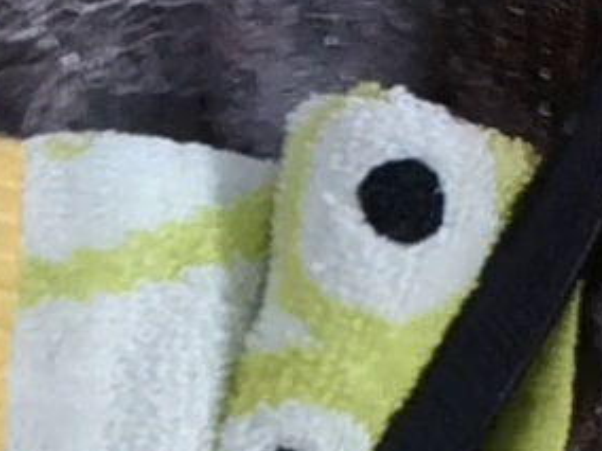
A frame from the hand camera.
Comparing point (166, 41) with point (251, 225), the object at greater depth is point (166, 41).
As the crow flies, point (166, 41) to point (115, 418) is 6.4 cm.
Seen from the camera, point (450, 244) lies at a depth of 8.0 cm.
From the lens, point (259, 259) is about 8.3 cm away.
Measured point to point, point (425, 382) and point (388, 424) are 0.6 cm apart.
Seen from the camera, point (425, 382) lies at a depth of 7.8 cm.
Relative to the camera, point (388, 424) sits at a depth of 7.8 cm.
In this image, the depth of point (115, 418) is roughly 7.3 cm.
